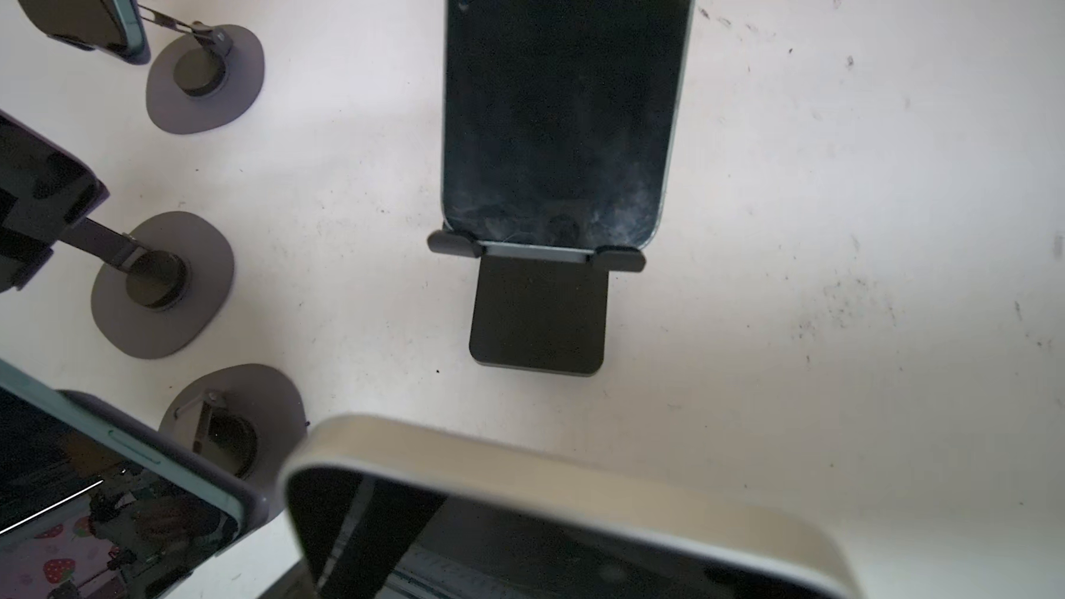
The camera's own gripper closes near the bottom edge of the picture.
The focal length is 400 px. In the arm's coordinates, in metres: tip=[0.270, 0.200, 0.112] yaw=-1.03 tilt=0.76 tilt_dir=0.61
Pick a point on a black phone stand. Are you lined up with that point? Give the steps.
Black phone stand: pixel (541, 300)
Where the gripper would land if lowered vertically: (524, 517)
Error right in the picture ~ 0.011 m
Error up in the picture ~ 0.102 m
Picture right, in the arm's axes = (cos(yaw), sin(yaw)) = (cos(-1.03), sin(-1.03)) = (0.515, -0.857)
Picture up, in the arm's axes = (-sin(yaw), cos(yaw)) = (0.857, 0.515)
Move = error right * picture right + error up * picture up = 0.011 * (0.515, -0.857) + 0.102 * (0.857, 0.515) = (0.093, 0.043) m
Goal = tip + move = (0.270, 0.200) + (0.093, 0.043) = (0.363, 0.243) m
Length of the move = sqrt(0.093**2 + 0.043**2) = 0.102 m
Lined up (within 0.02 m)? 0.102 >= 0.02, so no
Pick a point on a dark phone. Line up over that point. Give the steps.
Dark phone: pixel (86, 23)
Where the gripper would land if lowered vertically: (524, 517)
Error right in the picture ~ -0.221 m
Error up in the picture ~ 0.230 m
Picture right, in the arm's axes = (cos(yaw), sin(yaw)) = (cos(-1.03), sin(-1.03)) = (0.515, -0.857)
Picture up, in the arm's axes = (-sin(yaw), cos(yaw)) = (0.857, 0.515)
Move = error right * picture right + error up * picture up = -0.221 * (0.515, -0.857) + 0.230 * (0.857, 0.515) = (0.083, 0.308) m
Goal = tip + move = (0.270, 0.200) + (0.083, 0.308) = (0.353, 0.508) m
Length of the move = sqrt(0.083**2 + 0.308**2) = 0.319 m
Lined up before moving (within 0.02 m)? 0.319 >= 0.02, so no
